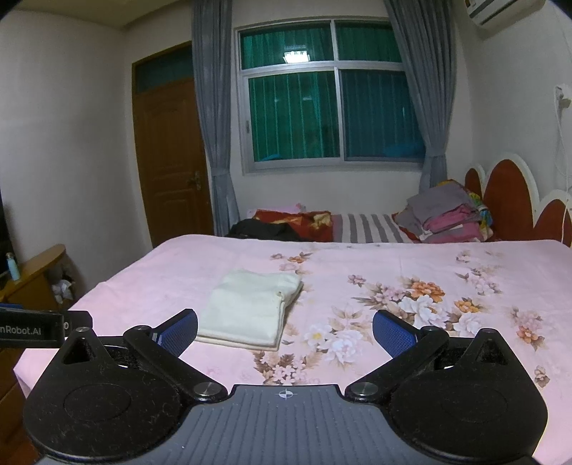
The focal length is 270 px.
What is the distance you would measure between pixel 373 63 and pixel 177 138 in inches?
76.23

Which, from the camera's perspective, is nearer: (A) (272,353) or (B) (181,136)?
(A) (272,353)

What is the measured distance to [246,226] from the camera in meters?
1.57

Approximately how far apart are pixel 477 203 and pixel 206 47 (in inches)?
97.80

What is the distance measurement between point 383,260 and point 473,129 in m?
1.98

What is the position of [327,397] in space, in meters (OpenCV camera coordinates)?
(0.010, 0.035, 0.055)

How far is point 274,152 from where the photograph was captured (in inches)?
90.33

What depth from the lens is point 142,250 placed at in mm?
2768

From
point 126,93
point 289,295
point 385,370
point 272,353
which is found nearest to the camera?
point 385,370

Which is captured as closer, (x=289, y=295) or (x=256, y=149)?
(x=289, y=295)

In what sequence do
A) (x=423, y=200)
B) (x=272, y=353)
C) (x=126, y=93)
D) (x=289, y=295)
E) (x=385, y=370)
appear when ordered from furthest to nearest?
(x=126, y=93)
(x=423, y=200)
(x=289, y=295)
(x=272, y=353)
(x=385, y=370)

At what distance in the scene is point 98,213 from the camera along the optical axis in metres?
2.08

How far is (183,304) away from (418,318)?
545mm

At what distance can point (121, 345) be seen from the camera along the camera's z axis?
0.07 m

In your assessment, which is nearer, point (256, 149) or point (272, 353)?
point (272, 353)

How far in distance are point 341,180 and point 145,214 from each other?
2.08 meters

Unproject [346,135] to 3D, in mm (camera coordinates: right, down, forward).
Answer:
(520, -968, 2128)

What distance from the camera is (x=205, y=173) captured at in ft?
7.69

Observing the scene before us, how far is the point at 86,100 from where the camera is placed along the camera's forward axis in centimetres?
166.4

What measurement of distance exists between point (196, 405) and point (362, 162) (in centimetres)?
233.5

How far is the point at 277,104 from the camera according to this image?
6.976 ft

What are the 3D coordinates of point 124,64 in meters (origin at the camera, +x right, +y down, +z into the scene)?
(-1.784, -2.011, 2.020)

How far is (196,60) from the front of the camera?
5.992ft
